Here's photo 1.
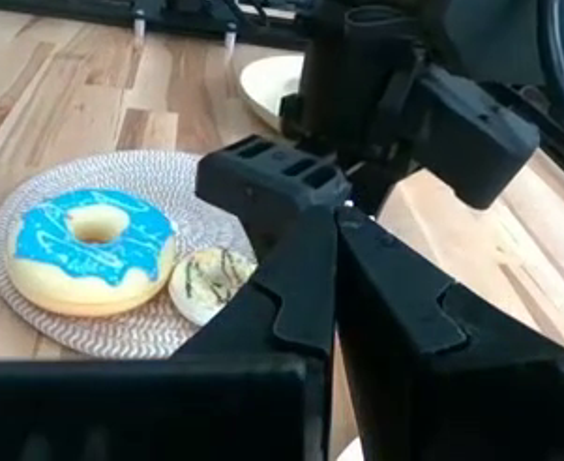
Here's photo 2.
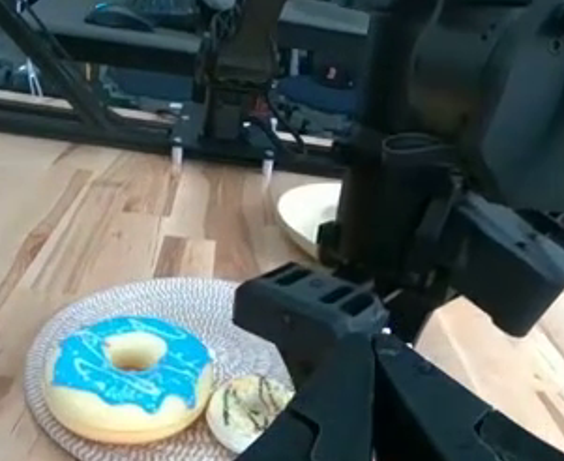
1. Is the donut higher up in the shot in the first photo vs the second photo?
Yes.
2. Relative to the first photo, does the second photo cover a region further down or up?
Up.
